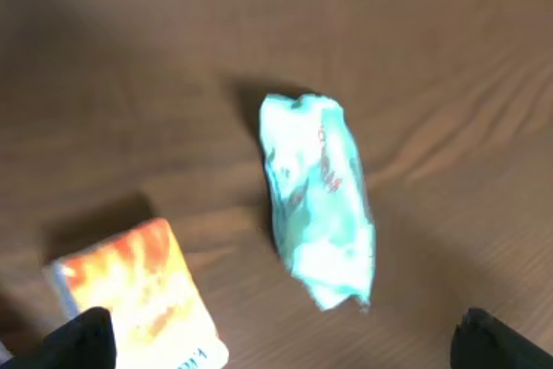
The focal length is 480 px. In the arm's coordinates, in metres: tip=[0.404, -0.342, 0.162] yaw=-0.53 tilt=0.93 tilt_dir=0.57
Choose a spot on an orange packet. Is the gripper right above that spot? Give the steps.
Orange packet: pixel (125, 276)
Where the gripper would land: (123, 334)
Gap right in the image ≈ -0.002 m
Gap up in the image ≈ 0.023 m
Image right, in the arm's axes = (cos(yaw), sin(yaw)) = (cos(-0.53), sin(-0.53)) = (0.863, -0.506)
Image up, in the arm's axes = (-sin(yaw), cos(yaw)) = (0.506, 0.863)
Move = gap right × image right + gap up × image up = -0.002 × (0.863, -0.506) + 0.023 × (0.506, 0.863) = (0.010, 0.021) m
Target = tip + move = (0.404, -0.342) + (0.010, 0.021) = (0.414, -0.321) m
Length of the move = √(0.010² + 0.021²) = 0.023 m
Lined up (within 0.02 m)? 0.023 ≥ 0.02, so no
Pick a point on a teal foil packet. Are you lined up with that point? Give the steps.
Teal foil packet: pixel (324, 229)
Where the gripper would land: (123, 334)
Gap right in the image ≈ 0.096 m
Gap up in the image ≈ 0.053 m
Image right, in the arm's axes = (cos(yaw), sin(yaw)) = (cos(-0.53), sin(-0.53)) = (0.863, -0.506)
Image up, in the arm's axes = (-sin(yaw), cos(yaw)) = (0.506, 0.863)
Move = gap right × image right + gap up × image up = 0.096 × (0.863, -0.506) + 0.053 × (0.506, 0.863) = (0.110, -0.003) m
Target = tip + move = (0.404, -0.342) + (0.110, -0.003) = (0.514, -0.345) m
Length of the move = √(0.110² + (-0.003)²) = 0.110 m
Lined up (within 0.02 m)? 0.110 ≥ 0.02, so no
